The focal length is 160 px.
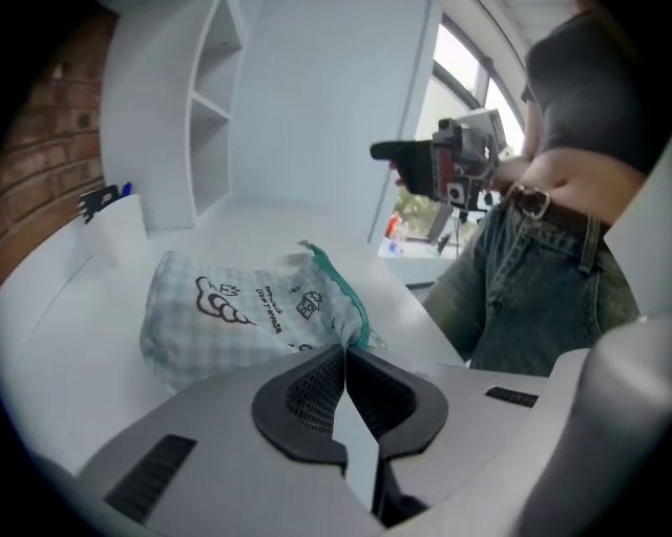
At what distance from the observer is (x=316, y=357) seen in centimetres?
8.7

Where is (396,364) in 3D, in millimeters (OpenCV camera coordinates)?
(30, 53, 76)

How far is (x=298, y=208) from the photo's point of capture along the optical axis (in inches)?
18.86

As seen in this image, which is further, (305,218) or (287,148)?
(287,148)

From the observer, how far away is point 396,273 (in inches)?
50.57

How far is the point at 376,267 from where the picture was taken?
27.0 centimetres

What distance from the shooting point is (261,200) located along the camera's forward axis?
466 mm

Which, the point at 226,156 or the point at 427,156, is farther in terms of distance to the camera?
the point at 226,156

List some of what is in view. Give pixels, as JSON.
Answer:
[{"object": "pouch", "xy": [243, 309]}]

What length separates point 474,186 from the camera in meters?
0.168

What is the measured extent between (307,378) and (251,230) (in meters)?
0.301

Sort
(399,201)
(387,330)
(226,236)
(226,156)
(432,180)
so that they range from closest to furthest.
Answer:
(387,330), (432,180), (226,236), (226,156), (399,201)

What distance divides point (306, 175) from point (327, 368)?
730mm

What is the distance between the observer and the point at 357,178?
0.725 m

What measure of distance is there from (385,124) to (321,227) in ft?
2.253

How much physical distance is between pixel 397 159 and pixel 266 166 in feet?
1.878

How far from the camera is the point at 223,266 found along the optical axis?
18.7 centimetres

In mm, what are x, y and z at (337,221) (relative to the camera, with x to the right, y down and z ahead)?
(-9, -129, 435)
